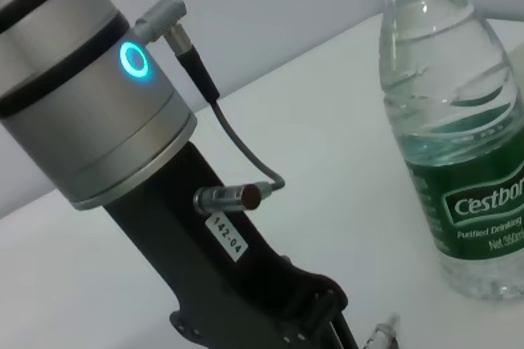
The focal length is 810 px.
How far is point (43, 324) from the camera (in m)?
0.559
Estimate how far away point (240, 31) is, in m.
0.847
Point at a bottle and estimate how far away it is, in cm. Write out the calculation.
Pixel: (454, 107)
Endpoints: (395, 135), (519, 94)
Size in pixels = √((519 - 395)² + (135 - 94)²) = 131 px
Physical size ≈ 5.6 cm
Distance from the camera = focal length × physical size / size in pixels = 810 × 5.6 / 131 = 34.6 cm
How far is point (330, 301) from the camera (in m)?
0.304
